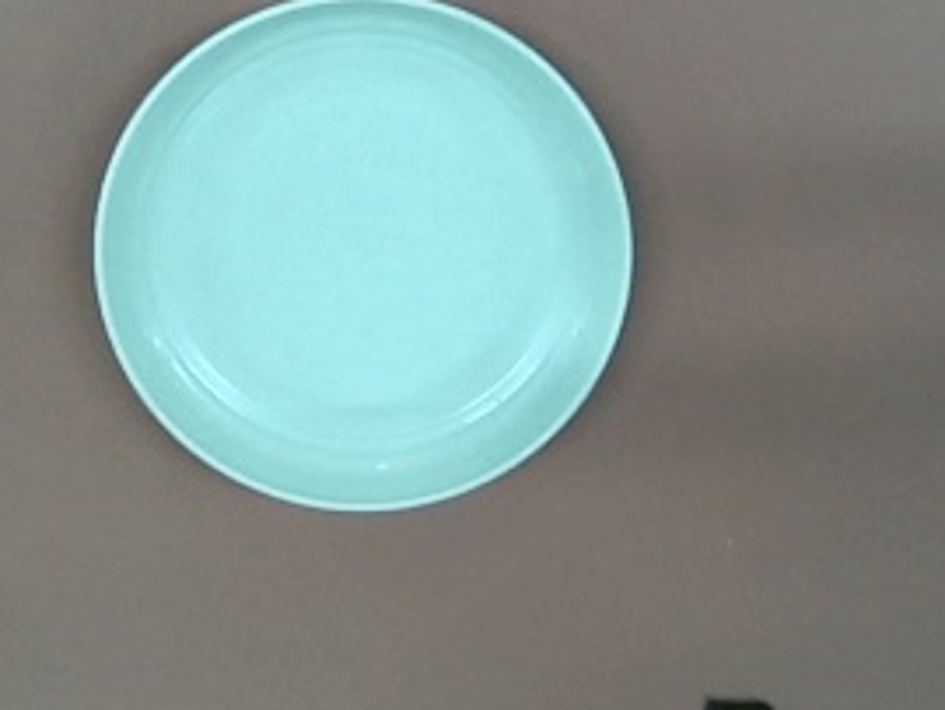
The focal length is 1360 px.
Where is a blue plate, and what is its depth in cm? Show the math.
Position in the image: (362, 250)
Opposite edges: (178, 437), (547, 68)
Size in the image = √((547 - 178)² + (437 - 68)²) = 522 px
Physical size ≈ 19.8 cm
Distance from the camera = focal length · physical size / size in the image = 1360 · 19.8 / 522 = 51.6 cm
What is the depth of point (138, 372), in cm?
51.2
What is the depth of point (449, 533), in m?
0.556
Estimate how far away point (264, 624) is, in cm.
56.3
